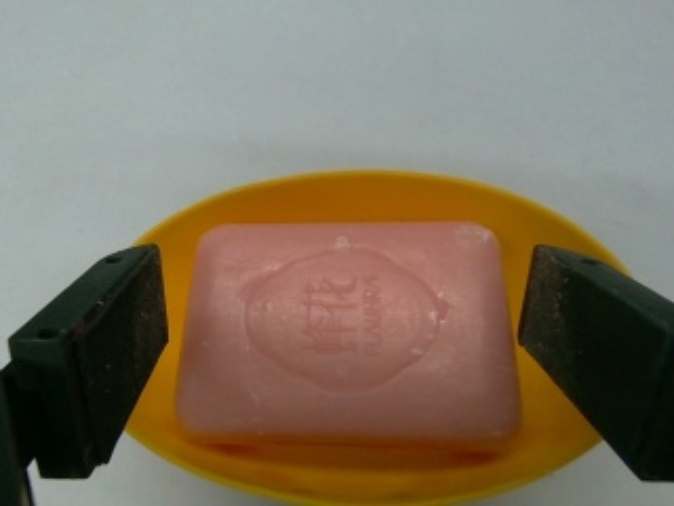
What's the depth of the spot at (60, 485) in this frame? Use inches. Around 5.7 inches.
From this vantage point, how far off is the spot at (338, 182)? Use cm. Its depth is about 11.8 centimetres.
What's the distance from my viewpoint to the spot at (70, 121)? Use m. About 0.200 metres from the camera.
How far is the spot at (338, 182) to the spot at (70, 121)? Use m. I'd say 0.153 metres.
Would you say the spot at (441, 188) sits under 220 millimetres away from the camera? Yes.
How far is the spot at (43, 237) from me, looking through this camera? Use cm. Close to 17.9 centimetres.
